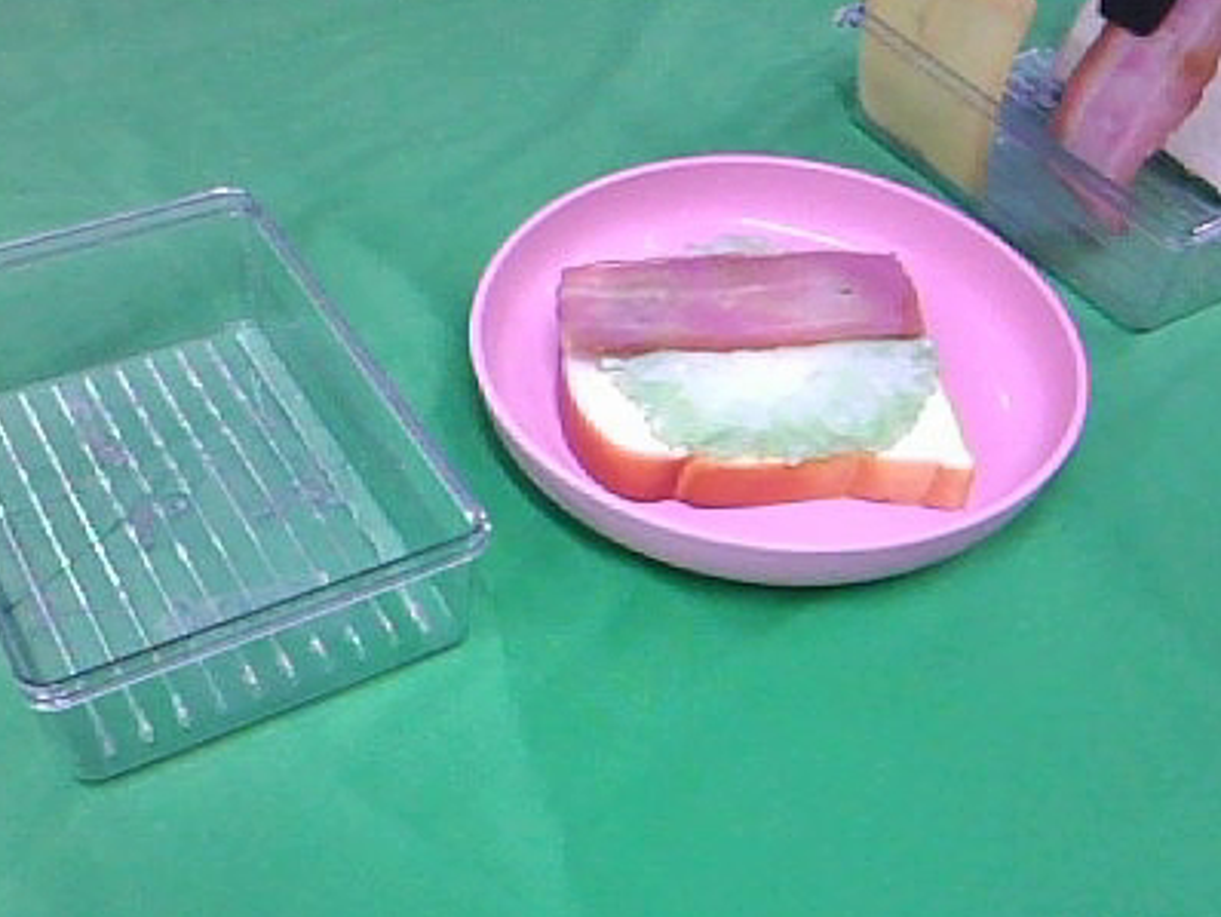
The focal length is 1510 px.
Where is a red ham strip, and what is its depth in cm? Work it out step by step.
Pixel: (688, 302)
Endpoints: (559, 309), (914, 293)
Size in pixels = √((914 - 559)² + (309 - 293)²) = 355 px
True size ≈ 12.7 cm
Depth = focal length · true size / size in pixels = 1510 · 12.7 / 355 = 54.0 cm
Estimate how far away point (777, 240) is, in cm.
58.3
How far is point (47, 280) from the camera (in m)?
0.51
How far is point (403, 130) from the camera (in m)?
0.64
